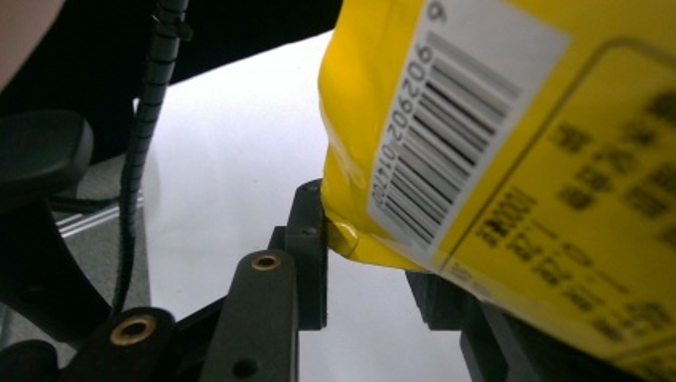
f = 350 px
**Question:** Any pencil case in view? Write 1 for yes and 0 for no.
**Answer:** 0

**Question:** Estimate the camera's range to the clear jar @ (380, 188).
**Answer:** I'd need a view that shows the clear jar, and this one doesn't.

**Question:** Any barcode label in view? Write 1 for yes and 0 for no.
**Answer:** 1

